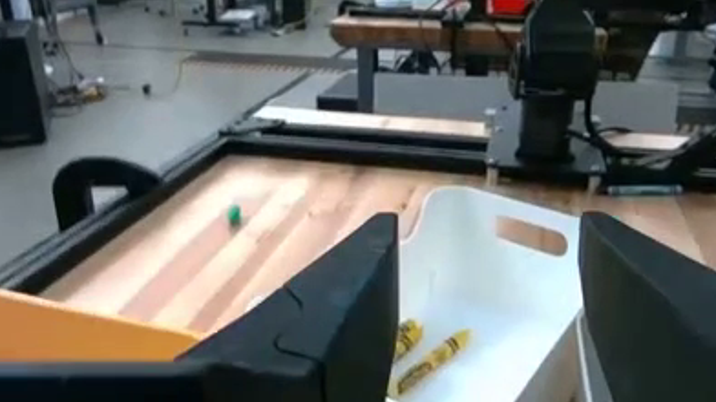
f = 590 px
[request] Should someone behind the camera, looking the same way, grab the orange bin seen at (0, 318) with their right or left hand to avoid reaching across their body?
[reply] left
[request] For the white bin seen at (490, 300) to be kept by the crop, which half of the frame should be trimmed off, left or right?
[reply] left
